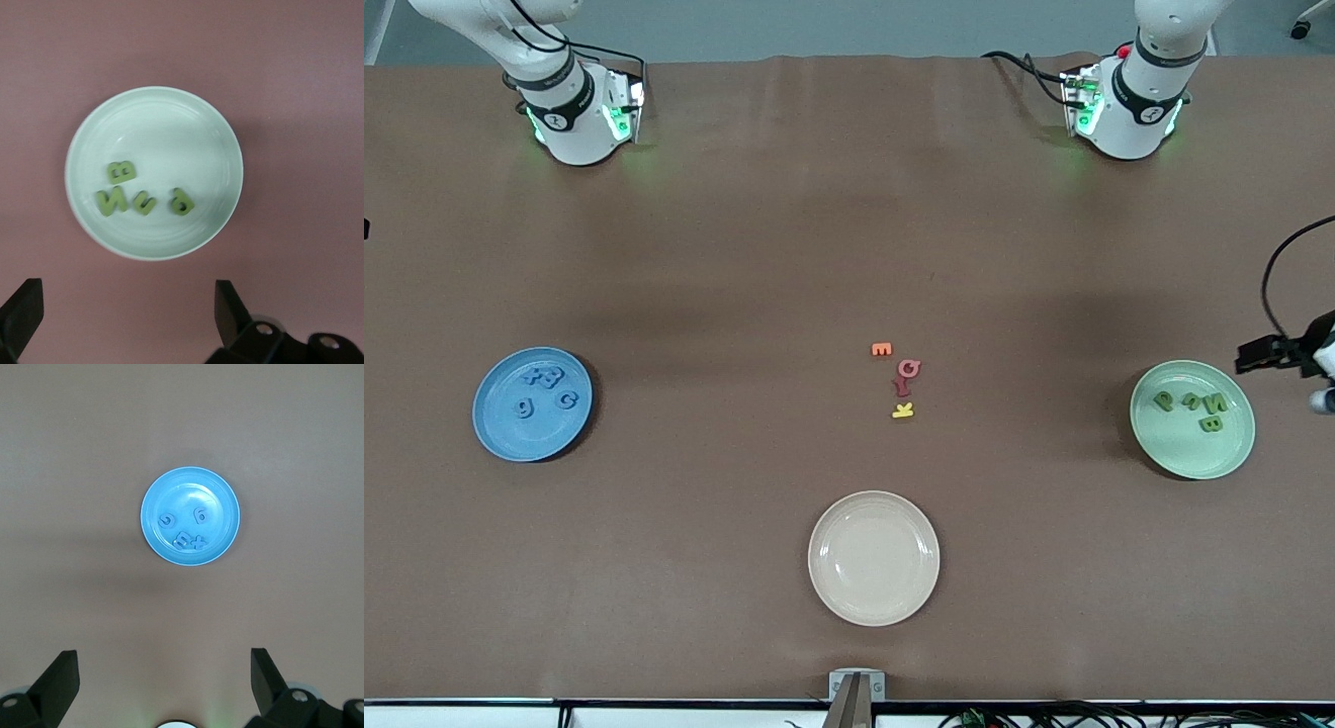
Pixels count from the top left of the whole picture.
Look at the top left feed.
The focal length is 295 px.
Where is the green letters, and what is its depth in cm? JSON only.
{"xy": [144, 195], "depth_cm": 35.4}
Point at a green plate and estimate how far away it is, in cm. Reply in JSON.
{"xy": [206, 129], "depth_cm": 34.2}
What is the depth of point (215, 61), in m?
0.333
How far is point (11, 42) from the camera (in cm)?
31.9
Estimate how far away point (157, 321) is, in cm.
40.7
